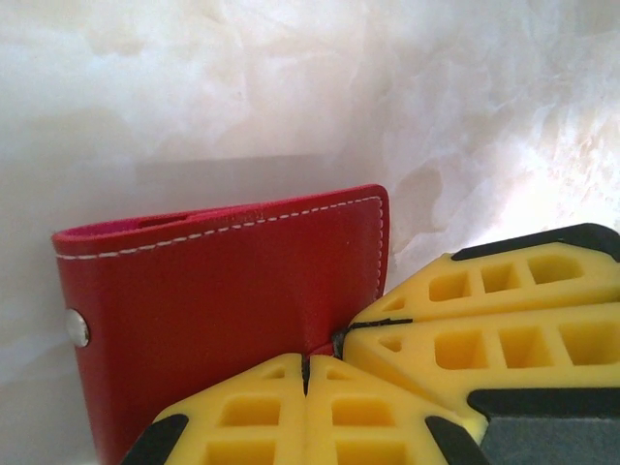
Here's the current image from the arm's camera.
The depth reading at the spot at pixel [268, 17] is 9 cm.
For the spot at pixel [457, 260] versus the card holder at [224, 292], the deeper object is the spot at pixel [457, 260].
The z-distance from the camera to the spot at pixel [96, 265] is 6 cm.
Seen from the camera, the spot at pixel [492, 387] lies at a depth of 7 cm.
